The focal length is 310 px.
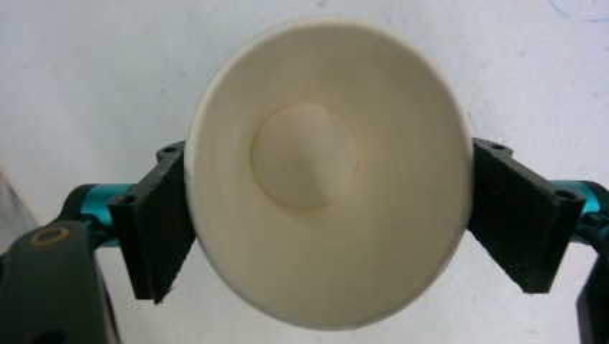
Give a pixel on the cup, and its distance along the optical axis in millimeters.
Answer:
(326, 178), 144 millimeters

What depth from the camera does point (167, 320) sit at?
0.593 feet

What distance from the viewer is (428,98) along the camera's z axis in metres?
0.09

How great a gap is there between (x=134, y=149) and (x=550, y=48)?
23.2cm

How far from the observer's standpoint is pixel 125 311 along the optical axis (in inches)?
7.02

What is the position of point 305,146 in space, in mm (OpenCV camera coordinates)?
(0, -11, 140)

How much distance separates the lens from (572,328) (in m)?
0.19

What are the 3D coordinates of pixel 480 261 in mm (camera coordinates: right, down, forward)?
(105, 54, 185)

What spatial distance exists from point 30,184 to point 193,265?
9.7 cm

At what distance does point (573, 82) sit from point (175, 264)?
0.715 ft

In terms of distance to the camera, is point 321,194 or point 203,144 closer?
point 203,144

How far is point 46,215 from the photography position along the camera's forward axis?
16.9 cm

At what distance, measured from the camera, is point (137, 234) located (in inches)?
2.60

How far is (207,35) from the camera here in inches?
6.31

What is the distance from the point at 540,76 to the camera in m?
0.17

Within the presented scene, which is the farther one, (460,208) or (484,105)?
(484,105)

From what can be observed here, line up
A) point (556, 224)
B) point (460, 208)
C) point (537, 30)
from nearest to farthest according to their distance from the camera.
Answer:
point (556, 224) < point (460, 208) < point (537, 30)
